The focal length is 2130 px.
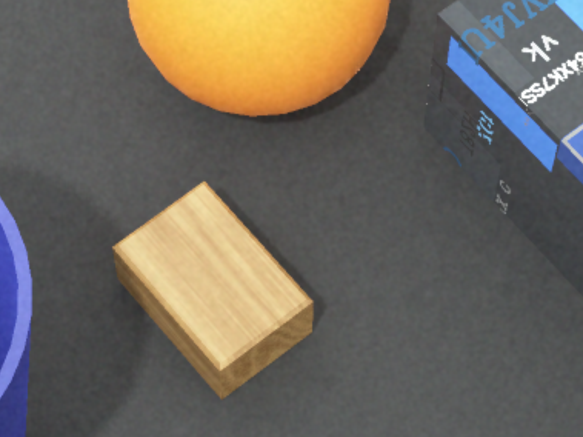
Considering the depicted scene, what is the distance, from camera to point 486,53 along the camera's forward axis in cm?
53.9

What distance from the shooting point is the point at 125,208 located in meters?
0.587

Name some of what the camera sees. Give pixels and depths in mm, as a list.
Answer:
- block [213, 290]: 552 mm

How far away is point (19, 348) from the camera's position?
1.488 ft

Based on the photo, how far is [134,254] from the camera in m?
0.556

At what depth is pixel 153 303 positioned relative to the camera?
559 millimetres
